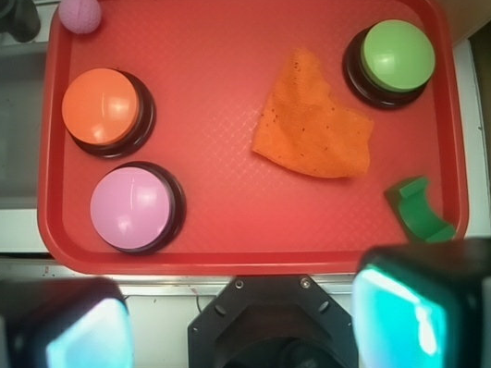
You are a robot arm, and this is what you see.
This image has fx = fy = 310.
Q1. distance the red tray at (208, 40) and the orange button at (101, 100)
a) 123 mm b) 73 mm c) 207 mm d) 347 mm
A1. a) 123 mm

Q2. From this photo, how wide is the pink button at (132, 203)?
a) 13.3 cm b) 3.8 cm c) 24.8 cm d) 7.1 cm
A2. d) 7.1 cm

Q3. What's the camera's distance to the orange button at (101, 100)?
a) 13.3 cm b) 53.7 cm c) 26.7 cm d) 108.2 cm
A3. c) 26.7 cm

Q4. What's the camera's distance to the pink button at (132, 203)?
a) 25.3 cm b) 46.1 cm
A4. a) 25.3 cm

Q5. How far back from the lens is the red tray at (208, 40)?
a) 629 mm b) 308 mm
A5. b) 308 mm

